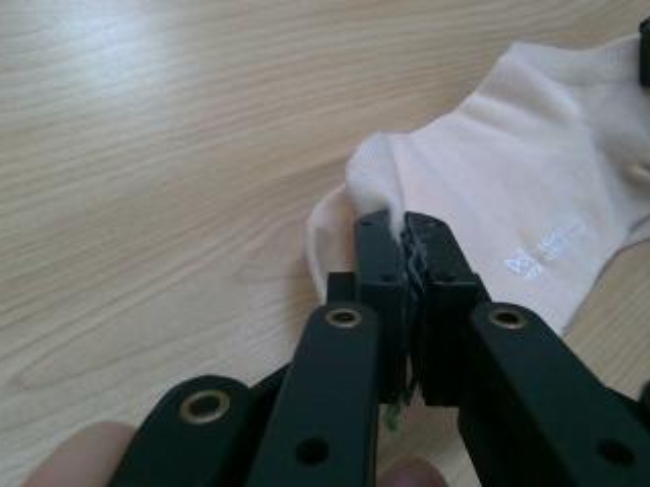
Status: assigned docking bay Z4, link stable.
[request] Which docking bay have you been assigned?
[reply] I've been assigned docking bay Z4.
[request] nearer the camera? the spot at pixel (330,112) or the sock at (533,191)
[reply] sock at (533,191)
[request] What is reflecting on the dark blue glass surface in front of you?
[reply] The surface isn't dark blue glass; it has a light wood-grain look, with a pale patch of glare on it.
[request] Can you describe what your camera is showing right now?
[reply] I see a pale pink sock with a small white printed logo lying on a light wood-grain surface. My black gripper jaws are at the edge of the sock, and a bit of a person's fingers shows at the bottom of the view.
